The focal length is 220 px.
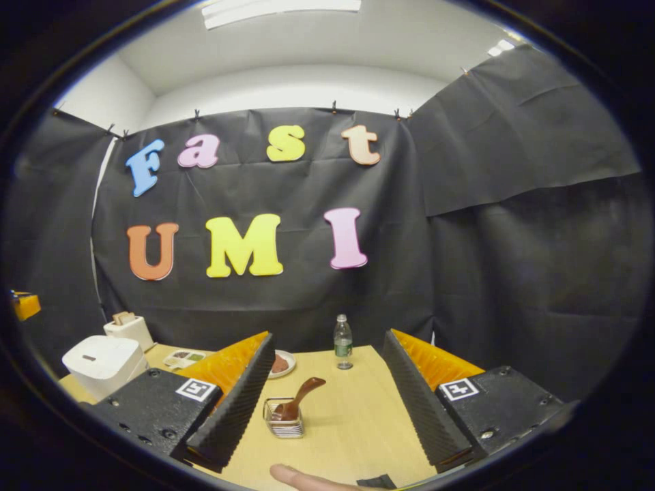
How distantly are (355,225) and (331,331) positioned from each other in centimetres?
55.6

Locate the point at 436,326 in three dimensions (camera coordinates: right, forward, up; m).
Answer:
(0.556, 0.946, -0.468)

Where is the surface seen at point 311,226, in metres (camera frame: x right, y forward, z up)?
(-0.070, 0.962, 0.094)

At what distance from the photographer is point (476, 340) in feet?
2.22

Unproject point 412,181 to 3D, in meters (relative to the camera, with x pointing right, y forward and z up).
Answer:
(0.433, 1.019, 0.376)

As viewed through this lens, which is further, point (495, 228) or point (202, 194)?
point (202, 194)

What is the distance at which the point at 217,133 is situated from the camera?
894 mm

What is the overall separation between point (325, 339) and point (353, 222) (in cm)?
61.4

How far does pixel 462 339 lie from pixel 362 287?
1.827 feet

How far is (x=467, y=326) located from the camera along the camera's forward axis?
2.434 ft

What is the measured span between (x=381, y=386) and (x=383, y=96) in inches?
66.80

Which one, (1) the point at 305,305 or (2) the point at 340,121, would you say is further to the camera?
(2) the point at 340,121

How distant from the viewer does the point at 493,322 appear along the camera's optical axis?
605 millimetres

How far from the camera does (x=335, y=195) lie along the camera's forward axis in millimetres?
985

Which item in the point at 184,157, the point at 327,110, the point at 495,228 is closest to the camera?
the point at 495,228

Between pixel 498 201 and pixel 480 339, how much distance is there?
2.029ft

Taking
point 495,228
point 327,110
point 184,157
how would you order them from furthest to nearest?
point 327,110 > point 184,157 > point 495,228

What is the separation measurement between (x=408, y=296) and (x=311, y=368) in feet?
1.95

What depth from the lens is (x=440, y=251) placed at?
3.087 ft

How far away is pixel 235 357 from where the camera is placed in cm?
10.2

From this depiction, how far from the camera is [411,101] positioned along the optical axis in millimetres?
1092

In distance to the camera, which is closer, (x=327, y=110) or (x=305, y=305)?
(x=305, y=305)

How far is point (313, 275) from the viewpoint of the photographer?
36.55 inches
